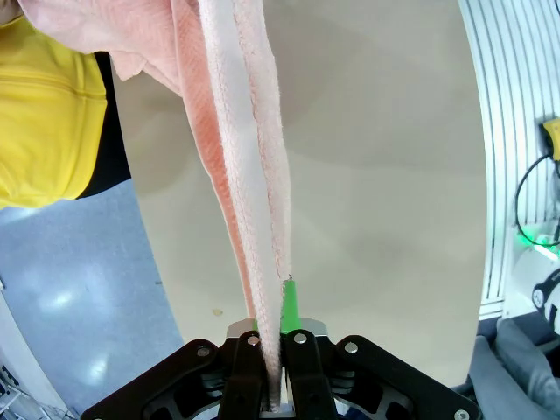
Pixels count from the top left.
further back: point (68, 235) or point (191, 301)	Point (68, 235)
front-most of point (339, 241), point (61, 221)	Point (339, 241)
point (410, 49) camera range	1.3 ft
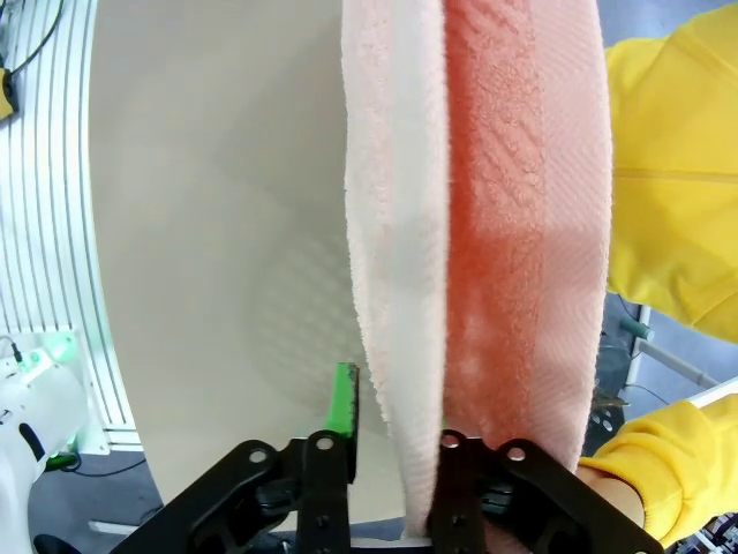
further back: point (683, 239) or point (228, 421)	Point (228, 421)
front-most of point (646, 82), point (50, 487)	Point (646, 82)
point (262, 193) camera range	1.4 ft
